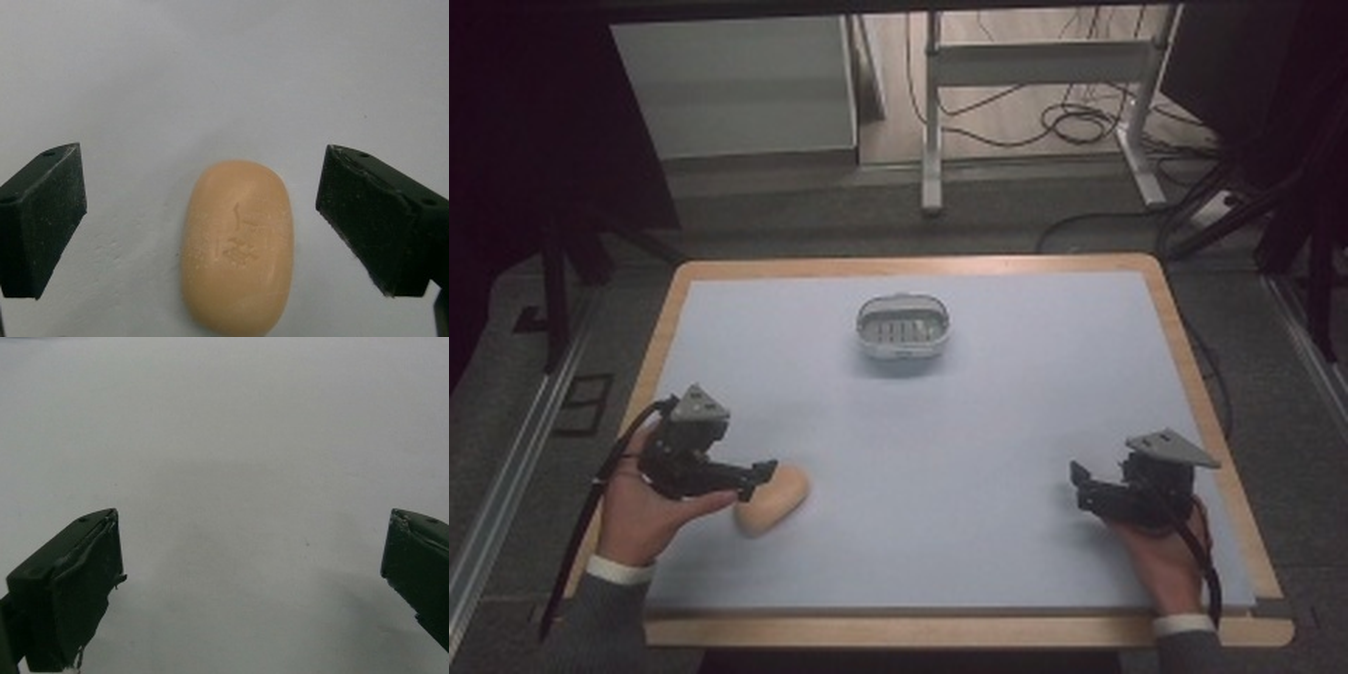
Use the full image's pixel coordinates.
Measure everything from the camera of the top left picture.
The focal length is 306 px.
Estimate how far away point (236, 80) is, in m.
0.221
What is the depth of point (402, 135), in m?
0.207
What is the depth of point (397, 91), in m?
0.220
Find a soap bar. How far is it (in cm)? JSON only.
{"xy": [239, 243], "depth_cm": 15.0}
